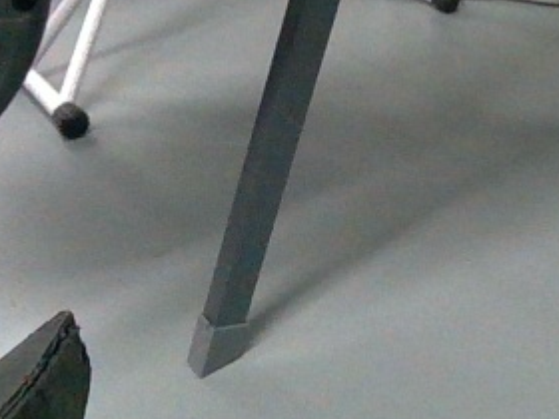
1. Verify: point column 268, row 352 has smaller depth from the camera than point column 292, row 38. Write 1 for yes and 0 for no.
0
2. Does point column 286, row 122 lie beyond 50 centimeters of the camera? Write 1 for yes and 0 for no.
1
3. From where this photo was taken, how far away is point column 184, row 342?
About 84.2 centimeters
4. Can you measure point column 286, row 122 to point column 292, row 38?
About 7.1 centimeters
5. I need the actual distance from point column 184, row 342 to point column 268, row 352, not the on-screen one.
About 8.7 centimeters
